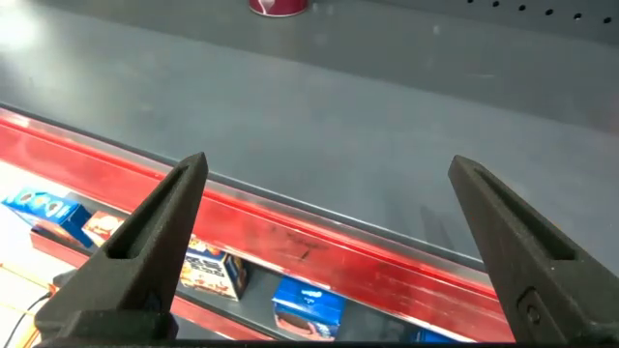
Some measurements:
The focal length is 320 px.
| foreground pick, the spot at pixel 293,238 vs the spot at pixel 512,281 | spot at pixel 512,281 |
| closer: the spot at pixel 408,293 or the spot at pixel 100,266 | spot at pixel 100,266 |
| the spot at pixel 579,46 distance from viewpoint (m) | 0.278 |
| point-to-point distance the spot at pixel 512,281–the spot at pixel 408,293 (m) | 0.081 |
